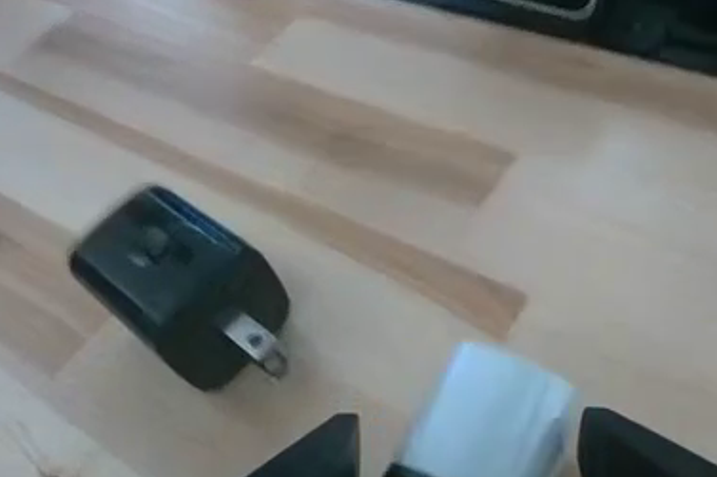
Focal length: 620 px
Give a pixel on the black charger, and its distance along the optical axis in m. [179, 305], 0.132 meters
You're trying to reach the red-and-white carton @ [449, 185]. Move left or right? I can't find the red-and-white carton in this picture.
